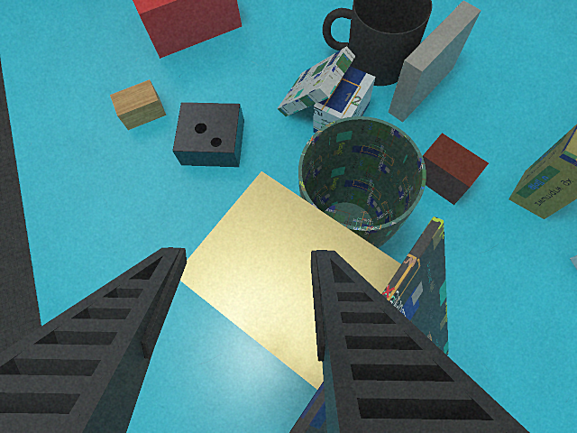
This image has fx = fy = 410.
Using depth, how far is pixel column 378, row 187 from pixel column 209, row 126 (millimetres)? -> about 198 mm
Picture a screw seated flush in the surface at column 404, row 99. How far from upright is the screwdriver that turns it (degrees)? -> about 90 deg
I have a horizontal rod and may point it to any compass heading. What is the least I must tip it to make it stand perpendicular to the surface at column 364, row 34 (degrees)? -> about 0 deg
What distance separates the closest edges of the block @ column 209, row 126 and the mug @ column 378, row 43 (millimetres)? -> about 131 mm
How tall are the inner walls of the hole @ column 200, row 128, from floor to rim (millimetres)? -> about 16 mm
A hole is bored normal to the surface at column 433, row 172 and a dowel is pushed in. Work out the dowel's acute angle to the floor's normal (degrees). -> about 90 deg
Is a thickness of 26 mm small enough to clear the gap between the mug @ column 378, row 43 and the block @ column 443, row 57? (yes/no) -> no
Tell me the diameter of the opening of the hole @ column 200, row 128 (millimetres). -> about 14 mm
